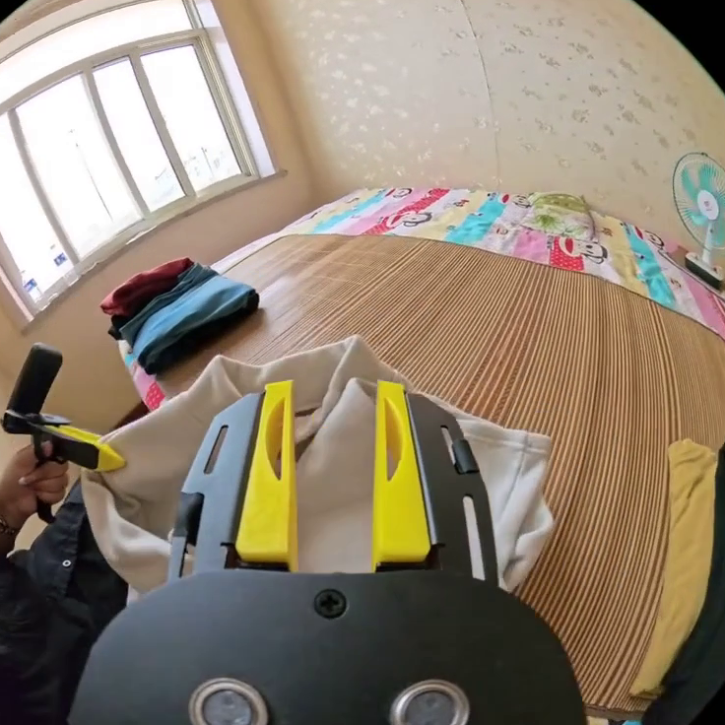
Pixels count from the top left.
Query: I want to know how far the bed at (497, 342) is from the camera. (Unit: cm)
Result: 42.6 centimetres
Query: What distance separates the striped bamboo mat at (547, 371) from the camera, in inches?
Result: 14.4 inches
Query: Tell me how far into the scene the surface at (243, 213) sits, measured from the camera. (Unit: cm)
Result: 145.7 centimetres
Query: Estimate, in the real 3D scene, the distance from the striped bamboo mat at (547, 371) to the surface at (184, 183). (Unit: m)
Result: 1.885 metres
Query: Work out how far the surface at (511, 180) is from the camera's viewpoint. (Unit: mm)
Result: 1049 millimetres
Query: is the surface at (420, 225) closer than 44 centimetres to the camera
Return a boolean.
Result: False
